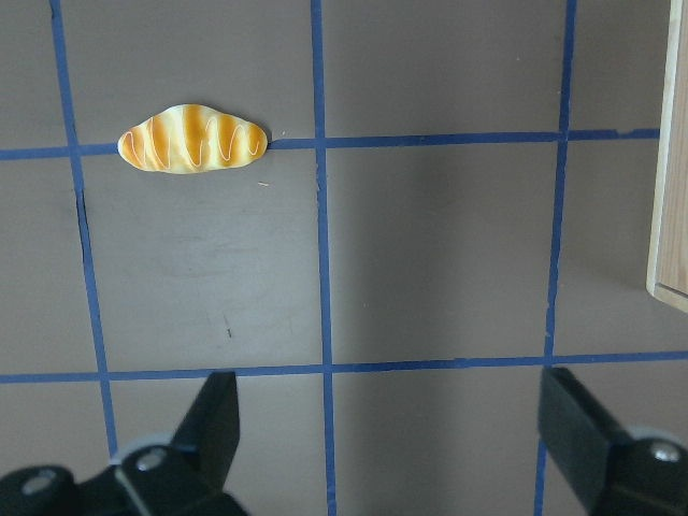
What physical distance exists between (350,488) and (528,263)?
0.322 meters

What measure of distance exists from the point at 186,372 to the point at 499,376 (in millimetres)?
339

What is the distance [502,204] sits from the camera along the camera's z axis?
1.674ft

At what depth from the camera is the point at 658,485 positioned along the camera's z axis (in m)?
0.089

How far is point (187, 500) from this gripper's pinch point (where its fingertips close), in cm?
8.7

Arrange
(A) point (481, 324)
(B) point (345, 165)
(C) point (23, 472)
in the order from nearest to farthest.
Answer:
(C) point (23, 472)
(B) point (345, 165)
(A) point (481, 324)

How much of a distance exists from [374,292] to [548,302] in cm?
18.6

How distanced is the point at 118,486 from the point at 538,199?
0.487 meters

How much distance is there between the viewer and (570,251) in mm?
522

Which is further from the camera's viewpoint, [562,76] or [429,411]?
[429,411]

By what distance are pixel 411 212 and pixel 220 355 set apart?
0.825 ft

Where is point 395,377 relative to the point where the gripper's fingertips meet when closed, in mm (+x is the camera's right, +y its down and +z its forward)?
(34, 94, 388)

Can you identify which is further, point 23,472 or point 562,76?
point 562,76

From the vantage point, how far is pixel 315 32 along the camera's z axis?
47.1cm

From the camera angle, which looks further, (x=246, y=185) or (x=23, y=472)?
(x=246, y=185)

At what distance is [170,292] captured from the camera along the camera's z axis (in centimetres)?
52.0

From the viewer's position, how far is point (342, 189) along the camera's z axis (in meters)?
0.503

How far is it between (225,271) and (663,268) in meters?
0.441

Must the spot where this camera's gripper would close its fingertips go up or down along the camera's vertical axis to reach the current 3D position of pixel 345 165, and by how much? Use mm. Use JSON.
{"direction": "up", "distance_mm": 129}

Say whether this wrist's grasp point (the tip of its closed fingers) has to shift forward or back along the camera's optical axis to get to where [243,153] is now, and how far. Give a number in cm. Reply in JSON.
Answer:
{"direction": "forward", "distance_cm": 30.9}

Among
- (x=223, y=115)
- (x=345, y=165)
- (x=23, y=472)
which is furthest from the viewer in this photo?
(x=345, y=165)

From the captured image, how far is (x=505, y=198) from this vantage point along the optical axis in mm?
509

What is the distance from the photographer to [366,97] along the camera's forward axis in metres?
0.484

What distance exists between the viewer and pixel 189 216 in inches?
19.84

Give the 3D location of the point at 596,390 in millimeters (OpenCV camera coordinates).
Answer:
(270, 149, 557)

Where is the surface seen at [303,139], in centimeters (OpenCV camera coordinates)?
(-4.8, -11.4, 49.1)

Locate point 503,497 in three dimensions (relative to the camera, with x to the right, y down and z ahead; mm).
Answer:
(175, 280, 583)
